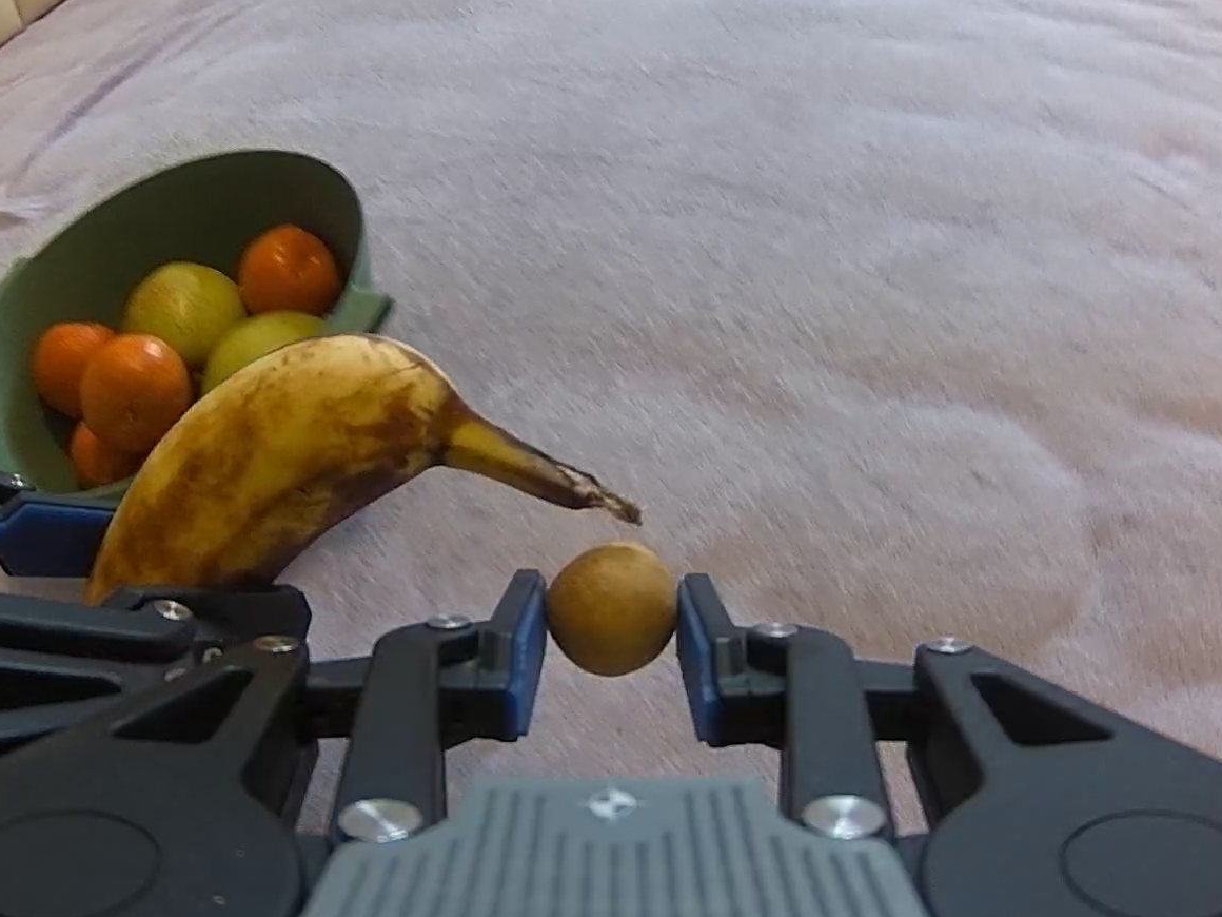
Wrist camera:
Query: If you read the image row by row starting at the top edge, which of the banana or the small round brown fruit at <611, 606> comes up first?
Result: The banana
Query: Sorting the small round brown fruit at <611, 606> and the banana by pixel x in descending order, which comes first, the small round brown fruit at <611, 606> or the banana?
Result: The small round brown fruit
Query: To remove the banana from the shot by discarding one half, left or right, which half goes?
Result: Left
